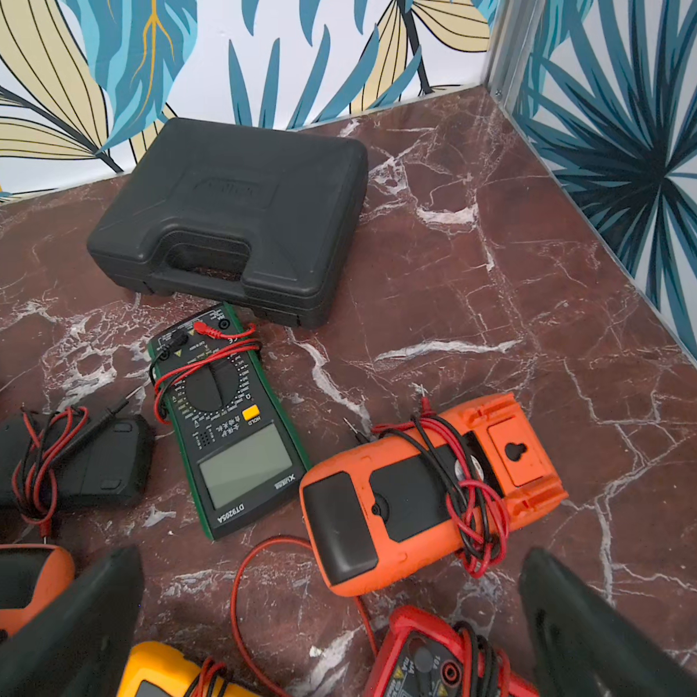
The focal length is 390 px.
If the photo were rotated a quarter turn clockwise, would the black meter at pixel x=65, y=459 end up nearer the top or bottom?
top
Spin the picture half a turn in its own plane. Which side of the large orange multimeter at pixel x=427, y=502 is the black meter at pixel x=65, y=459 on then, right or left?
right
